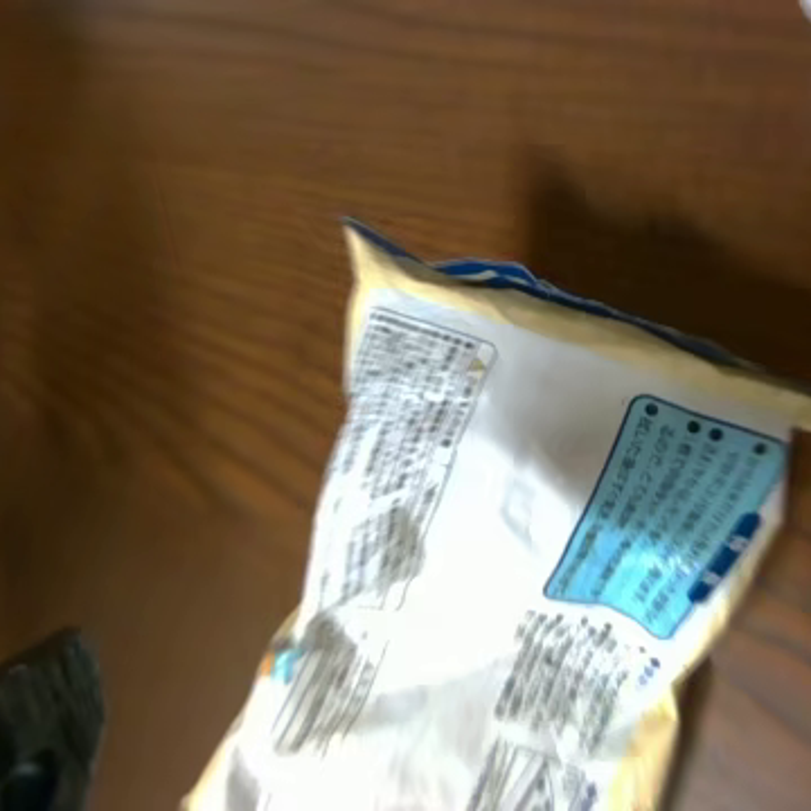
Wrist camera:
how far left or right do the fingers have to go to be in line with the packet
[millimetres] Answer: Around 23 mm to the right.
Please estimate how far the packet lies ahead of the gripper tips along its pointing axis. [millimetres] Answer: Still 58 mm.
